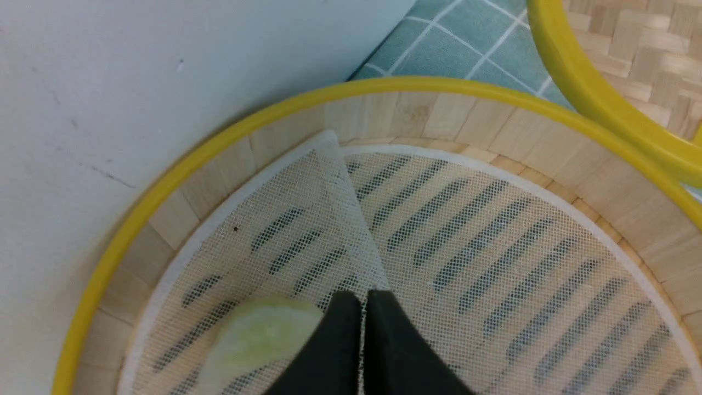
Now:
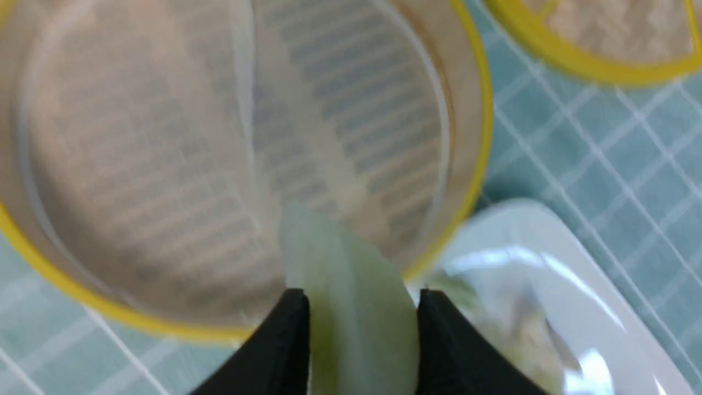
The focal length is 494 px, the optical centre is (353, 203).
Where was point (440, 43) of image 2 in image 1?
[619, 221]
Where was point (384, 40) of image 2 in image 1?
[540, 235]
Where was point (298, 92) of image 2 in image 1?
[459, 337]
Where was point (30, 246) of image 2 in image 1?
out of view
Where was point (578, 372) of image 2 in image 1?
out of view
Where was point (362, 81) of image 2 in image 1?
[534, 296]
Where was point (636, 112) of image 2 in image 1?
out of view
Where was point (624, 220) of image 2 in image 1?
out of view
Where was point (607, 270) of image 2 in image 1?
out of view
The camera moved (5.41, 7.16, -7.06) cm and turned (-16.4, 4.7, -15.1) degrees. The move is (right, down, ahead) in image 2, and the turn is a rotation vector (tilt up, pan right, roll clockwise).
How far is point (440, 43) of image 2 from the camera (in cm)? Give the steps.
Same point in image 1: (619, 221)
Lens distortion: small
Without the rotation = (619, 221) rotated by (16.4, -4.7, 15.1) degrees = (577, 144)
Shift in x = 577 - 440 = 137 px
Pixels from centre = 577 - 353 = 224 px
Depth = (focal length * move right - pixels from centre * move ahead) / shift = (494 * 5.41 - 224 * (-7.06)) / 137 = (2672.54 - (-1581.44)) / 137 = 4253.98 / 137 = 31.1 cm
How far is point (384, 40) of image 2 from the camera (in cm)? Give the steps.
Same point in image 1: (540, 235)
Lens distortion: small
Without the rotation = (540, 235) rotated by (16.4, -4.7, 15.1) degrees = (501, 137)
Shift in x = 501 - 384 = 117 px
Pixels from centre = 501 - 353 = 148 px
Depth = (focal length * move right - pixels from centre * move ahead) / shift = (494 * 5.41 - 148 * (-7.06)) / 117 = (2672.54 - (-1044.88)) / 117 = 3717.42 / 117 = 31.8 cm
